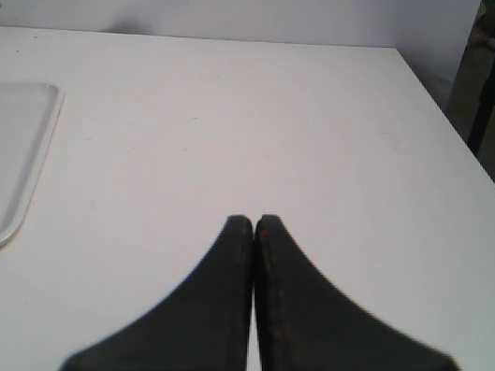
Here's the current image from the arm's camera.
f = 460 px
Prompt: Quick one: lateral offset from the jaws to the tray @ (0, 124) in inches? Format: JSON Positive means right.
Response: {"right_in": -9.2}

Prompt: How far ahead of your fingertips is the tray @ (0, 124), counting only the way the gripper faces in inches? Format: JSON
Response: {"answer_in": 12.9}

